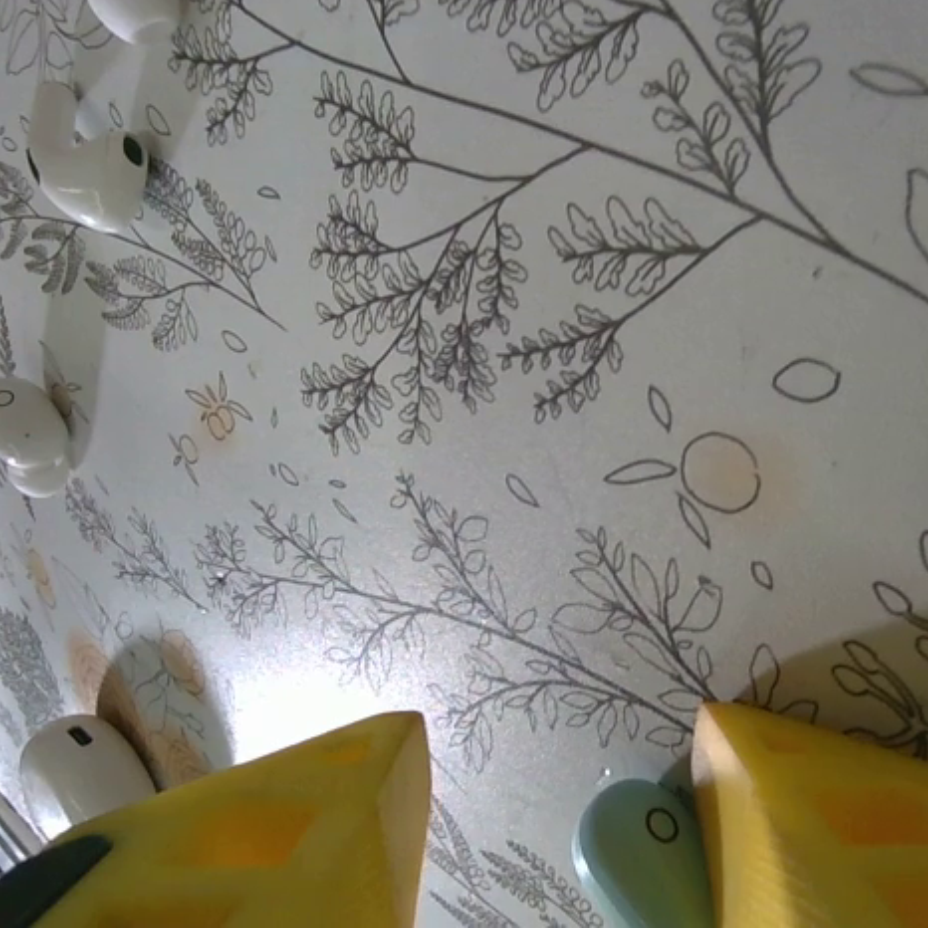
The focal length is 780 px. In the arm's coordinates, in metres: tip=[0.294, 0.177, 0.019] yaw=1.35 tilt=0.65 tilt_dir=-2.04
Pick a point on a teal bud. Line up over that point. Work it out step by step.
Teal bud: pixel (634, 865)
Going straight down, the gripper lands at: (609, 705)
Gap right in the picture ≈ 0.009 m
Gap up in the picture ≈ -0.013 m
Picture right, in the arm's axes = (cos(yaw), sin(yaw)) = (cos(1.35), sin(1.35)) = (0.219, 0.976)
Picture up, in the arm's axes = (-sin(yaw), cos(yaw)) = (-0.976, 0.219)
Move = gap right × picture right + gap up × picture up = 0.009 × (0.219, 0.976) + (-0.013) × (-0.976, 0.219) = (0.015, 0.006) m
Goal = tip + move = (0.294, 0.177) + (0.015, 0.006) = (0.309, 0.183) m
Distance to move = √(0.015² + 0.006²) = 0.016 m
Lined up before moving (within 0.02 m)? 0.016 < 0.02, so yes
